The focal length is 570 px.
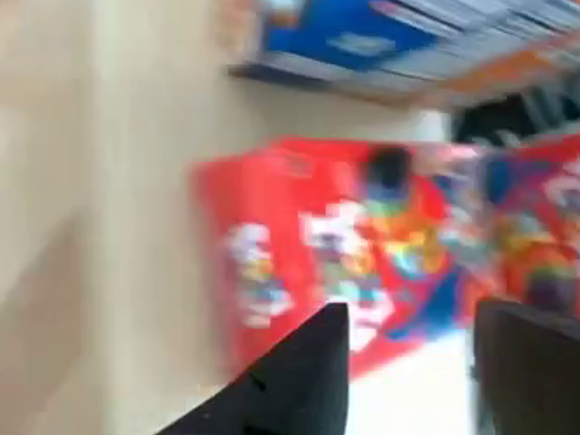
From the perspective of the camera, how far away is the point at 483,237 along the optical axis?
24.2 centimetres

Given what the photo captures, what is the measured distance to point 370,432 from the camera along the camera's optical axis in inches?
9.80

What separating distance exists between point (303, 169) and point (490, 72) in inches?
3.53

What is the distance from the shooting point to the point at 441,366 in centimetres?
28.9

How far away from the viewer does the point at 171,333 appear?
0.617ft

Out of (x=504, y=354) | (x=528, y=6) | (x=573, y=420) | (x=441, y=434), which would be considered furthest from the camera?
(x=441, y=434)

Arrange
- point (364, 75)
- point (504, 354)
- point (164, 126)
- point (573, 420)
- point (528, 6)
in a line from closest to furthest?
point (573, 420)
point (504, 354)
point (528, 6)
point (164, 126)
point (364, 75)

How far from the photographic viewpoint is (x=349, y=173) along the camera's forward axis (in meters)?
0.21

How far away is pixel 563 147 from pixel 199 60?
0.477 ft

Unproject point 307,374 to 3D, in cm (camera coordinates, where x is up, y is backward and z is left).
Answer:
(-2.0, -7.3, -0.2)

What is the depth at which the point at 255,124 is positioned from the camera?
0.709ft

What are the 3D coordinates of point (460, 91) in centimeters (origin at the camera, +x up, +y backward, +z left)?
(5.7, -24.7, -7.7)

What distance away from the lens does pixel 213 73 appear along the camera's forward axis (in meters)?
0.20

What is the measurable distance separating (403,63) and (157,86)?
0.287 ft

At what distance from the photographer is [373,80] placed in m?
0.23

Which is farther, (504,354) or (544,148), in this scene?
(544,148)

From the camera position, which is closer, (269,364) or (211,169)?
(269,364)

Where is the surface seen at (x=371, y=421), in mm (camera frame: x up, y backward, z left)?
(-93, -251, -37)

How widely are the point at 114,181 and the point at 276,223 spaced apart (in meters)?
0.05

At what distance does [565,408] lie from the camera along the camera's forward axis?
6.4cm

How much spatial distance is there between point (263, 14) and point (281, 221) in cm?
6.8

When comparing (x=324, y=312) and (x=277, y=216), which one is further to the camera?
(x=277, y=216)

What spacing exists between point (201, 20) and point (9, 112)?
157 millimetres
